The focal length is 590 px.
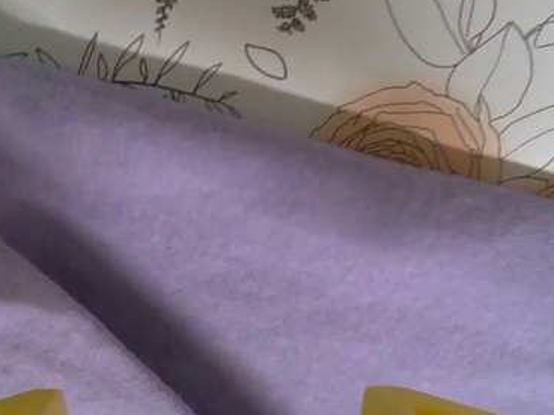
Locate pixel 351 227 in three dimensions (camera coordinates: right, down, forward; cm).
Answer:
(1.4, 0.4, 11.7)

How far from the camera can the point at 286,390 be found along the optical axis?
14.2cm

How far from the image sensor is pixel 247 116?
11.1cm

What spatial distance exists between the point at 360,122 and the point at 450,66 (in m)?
0.019

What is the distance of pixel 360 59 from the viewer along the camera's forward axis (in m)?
0.109

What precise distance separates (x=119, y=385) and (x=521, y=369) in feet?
0.286

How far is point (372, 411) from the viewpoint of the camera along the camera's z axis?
9.0cm

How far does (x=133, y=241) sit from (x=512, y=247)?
0.246ft

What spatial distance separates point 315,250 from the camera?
120 mm

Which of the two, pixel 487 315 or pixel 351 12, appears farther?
pixel 487 315

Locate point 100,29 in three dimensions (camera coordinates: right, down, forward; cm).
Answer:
(-3.1, -3.2, 10.0)

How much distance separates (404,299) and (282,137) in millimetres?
45

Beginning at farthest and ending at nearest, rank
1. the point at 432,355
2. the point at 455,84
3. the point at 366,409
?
the point at 432,355
the point at 455,84
the point at 366,409

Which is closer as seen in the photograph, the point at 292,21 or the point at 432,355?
the point at 292,21

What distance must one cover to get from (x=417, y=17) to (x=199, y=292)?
0.069m

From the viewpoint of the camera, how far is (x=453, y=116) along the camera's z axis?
0.117 meters

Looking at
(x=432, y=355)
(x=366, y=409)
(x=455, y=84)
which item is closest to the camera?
(x=366, y=409)

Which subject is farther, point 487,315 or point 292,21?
point 487,315

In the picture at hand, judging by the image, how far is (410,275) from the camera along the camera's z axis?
12.3 centimetres

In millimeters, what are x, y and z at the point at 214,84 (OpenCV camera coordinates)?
(-12, -23, 108)

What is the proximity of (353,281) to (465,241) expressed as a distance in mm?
23

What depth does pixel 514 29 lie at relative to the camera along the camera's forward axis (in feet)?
0.362

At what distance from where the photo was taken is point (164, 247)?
4.64 inches
